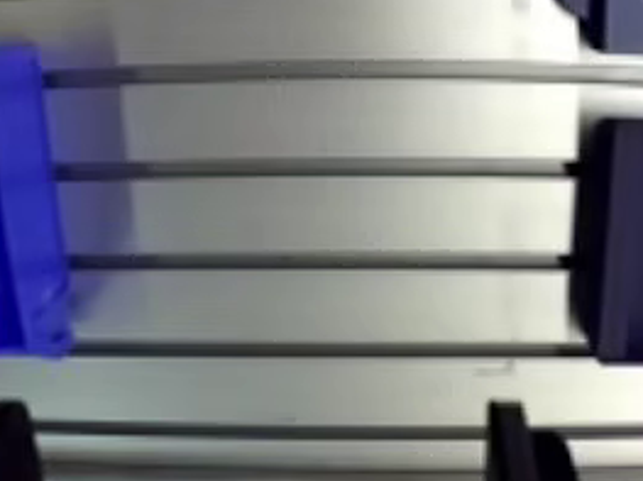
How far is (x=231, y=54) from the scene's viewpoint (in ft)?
1.54

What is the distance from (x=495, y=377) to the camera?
1.650 feet

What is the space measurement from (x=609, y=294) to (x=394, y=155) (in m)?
0.13

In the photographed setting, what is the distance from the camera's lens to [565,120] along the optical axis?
1.520ft

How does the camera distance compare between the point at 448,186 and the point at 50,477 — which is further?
the point at 50,477

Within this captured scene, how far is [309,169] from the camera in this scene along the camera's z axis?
488 millimetres

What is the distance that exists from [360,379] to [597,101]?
196 millimetres

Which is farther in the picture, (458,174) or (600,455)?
(600,455)

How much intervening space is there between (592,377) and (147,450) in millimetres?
257

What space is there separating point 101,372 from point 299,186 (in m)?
0.16

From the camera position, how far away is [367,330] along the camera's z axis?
501mm

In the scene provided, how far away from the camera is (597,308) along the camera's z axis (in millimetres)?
460

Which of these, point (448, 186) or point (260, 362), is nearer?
point (448, 186)

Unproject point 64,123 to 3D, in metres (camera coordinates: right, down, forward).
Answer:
(-0.137, -0.063, 0.485)

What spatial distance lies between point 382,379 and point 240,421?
8.4 cm

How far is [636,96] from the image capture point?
45.7 cm

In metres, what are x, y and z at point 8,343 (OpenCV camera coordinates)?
(-0.163, 0.051, 0.467)

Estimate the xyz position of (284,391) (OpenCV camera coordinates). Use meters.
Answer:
(-0.021, 0.083, 0.515)

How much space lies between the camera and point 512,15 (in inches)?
17.79

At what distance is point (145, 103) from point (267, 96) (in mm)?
64

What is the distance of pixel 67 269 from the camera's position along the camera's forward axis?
50.4 centimetres
